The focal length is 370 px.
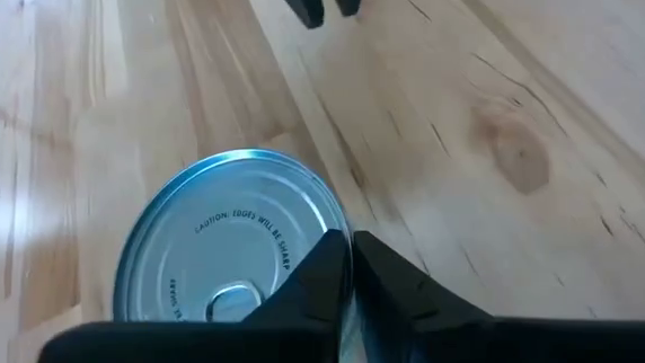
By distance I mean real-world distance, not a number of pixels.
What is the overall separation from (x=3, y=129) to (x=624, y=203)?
0.910 feet

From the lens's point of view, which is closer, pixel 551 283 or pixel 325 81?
pixel 551 283

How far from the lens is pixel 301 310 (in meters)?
0.06

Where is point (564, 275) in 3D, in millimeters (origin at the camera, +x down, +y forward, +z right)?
(26, 101, 67)

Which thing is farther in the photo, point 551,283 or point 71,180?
point 71,180

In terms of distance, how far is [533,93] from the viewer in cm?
12.1

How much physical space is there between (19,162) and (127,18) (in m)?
0.09

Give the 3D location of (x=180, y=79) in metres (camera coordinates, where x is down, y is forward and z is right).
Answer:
(-0.048, 0.169, -0.066)

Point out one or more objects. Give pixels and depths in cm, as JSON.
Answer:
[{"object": "silver-lidded tin", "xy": [226, 256], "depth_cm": 12.0}]

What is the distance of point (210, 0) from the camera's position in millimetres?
182

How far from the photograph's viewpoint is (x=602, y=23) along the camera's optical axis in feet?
0.40

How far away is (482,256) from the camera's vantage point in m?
0.11

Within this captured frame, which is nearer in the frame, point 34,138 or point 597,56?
point 597,56

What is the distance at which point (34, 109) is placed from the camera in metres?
0.19

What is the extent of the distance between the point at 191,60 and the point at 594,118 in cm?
16.2

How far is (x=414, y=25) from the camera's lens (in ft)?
0.47

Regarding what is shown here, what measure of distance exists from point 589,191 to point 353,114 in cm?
7.8

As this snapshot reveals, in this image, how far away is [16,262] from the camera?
160 mm
